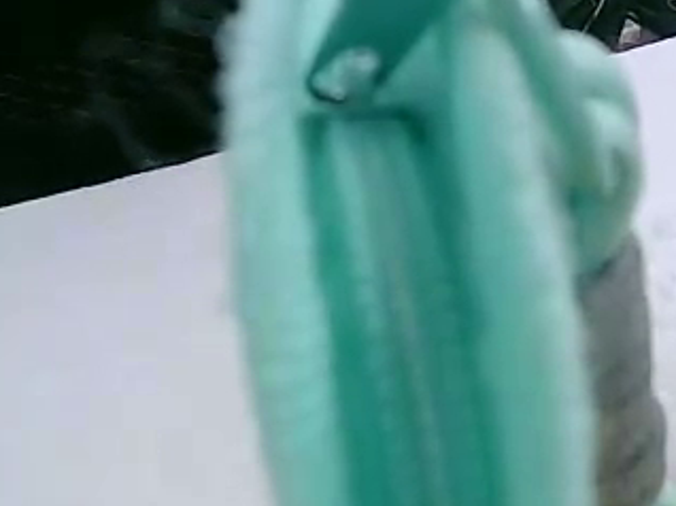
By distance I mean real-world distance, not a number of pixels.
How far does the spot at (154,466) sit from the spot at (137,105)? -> 486 mm.
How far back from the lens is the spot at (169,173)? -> 492 mm.
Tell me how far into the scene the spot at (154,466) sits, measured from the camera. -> 338 mm.
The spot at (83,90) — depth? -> 766 mm.
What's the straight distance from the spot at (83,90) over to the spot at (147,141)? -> 57 mm.
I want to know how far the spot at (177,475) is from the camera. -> 333 mm.
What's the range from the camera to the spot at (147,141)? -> 785 mm.
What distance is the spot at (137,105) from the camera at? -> 778 mm.
